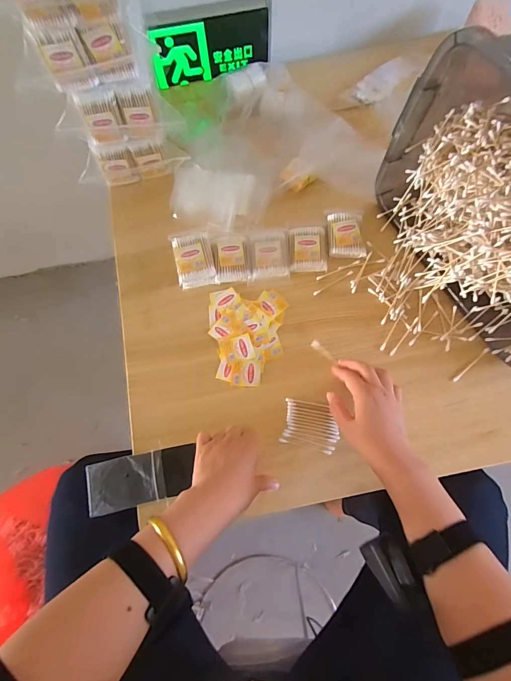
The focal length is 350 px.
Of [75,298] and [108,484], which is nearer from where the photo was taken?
[108,484]

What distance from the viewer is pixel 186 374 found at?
0.508 meters

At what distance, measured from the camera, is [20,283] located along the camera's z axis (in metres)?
1.058

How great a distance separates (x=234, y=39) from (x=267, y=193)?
0.310m

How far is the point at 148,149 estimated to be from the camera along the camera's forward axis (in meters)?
0.564

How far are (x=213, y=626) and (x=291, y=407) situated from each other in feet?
2.254

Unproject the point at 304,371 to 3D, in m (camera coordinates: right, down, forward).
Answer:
(0.071, 0.045, 0.503)

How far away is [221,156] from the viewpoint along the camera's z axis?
598mm

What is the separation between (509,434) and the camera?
1.583 ft

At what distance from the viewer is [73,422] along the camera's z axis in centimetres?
111.3

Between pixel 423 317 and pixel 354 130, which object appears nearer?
pixel 423 317

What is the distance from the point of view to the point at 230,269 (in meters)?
0.538

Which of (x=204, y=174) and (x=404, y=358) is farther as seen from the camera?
(x=204, y=174)

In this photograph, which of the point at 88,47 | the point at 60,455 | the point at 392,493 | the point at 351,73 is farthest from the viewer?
the point at 60,455

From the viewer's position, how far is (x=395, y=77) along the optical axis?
64.0cm

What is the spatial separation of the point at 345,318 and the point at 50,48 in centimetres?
51.7

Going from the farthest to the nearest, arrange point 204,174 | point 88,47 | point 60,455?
point 60,455 > point 204,174 > point 88,47

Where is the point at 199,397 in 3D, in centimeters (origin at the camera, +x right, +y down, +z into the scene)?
(-8.0, 8.2, 50.0)

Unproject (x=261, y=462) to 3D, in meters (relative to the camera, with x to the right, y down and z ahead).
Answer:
(0.008, 0.163, 0.466)

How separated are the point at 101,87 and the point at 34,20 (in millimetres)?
93

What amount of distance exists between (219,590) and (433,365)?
75.9 cm

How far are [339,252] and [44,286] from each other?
0.979 m

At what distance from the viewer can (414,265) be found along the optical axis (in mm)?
527
